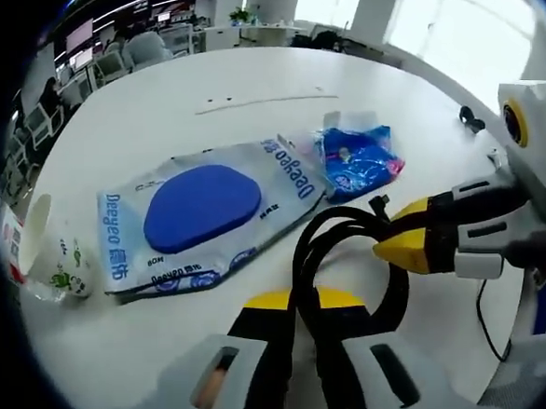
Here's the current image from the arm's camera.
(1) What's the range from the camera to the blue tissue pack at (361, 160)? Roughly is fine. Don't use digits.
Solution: twenty-one centimetres
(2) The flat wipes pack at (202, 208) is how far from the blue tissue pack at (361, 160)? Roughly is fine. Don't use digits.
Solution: eighteen centimetres
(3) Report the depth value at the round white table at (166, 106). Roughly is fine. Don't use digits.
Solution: twenty-nine centimetres
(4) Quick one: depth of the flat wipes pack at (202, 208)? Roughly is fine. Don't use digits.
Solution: sixteen centimetres
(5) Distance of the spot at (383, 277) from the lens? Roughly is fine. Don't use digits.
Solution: fifteen centimetres
